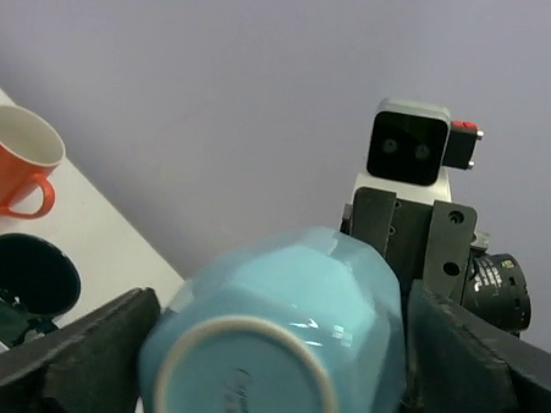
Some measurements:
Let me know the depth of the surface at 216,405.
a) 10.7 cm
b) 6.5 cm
a
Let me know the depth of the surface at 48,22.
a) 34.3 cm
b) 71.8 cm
b
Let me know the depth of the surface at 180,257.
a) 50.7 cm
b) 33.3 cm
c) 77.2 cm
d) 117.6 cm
c
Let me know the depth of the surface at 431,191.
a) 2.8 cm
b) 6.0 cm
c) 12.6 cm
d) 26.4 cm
d
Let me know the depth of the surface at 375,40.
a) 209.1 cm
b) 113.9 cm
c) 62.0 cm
c
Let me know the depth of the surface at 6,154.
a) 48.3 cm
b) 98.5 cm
a
